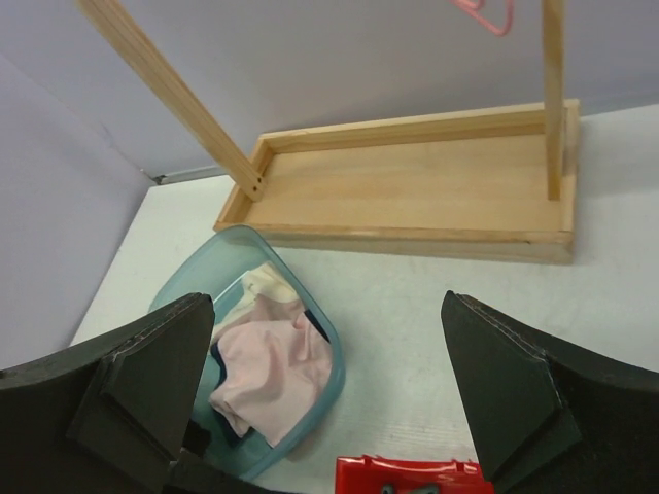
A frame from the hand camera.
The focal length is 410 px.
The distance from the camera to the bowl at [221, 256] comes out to 68 cm.
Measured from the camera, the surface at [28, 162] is 79 cm away.
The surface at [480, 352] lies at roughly 11 cm from the camera.
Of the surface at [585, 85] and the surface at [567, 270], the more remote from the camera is the surface at [585, 85].
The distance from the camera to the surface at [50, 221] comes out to 82 cm.
